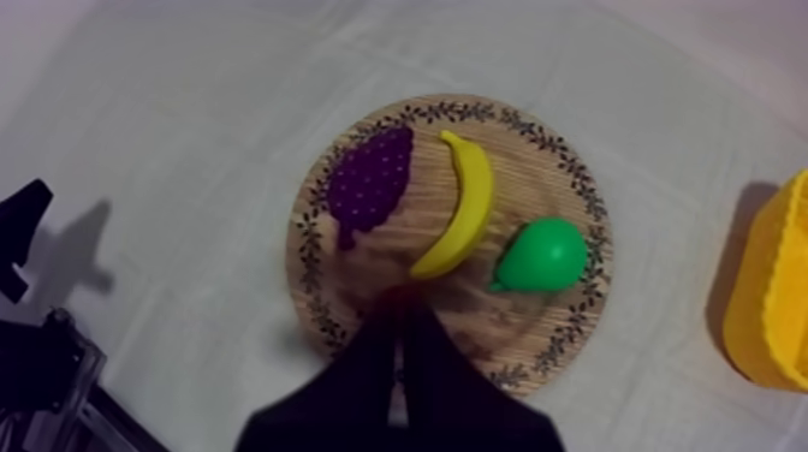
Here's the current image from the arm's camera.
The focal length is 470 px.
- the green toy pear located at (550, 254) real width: 71 mm
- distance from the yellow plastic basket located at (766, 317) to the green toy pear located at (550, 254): 202 mm
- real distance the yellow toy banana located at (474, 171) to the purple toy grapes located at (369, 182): 95 mm
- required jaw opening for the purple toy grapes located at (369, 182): 65 mm
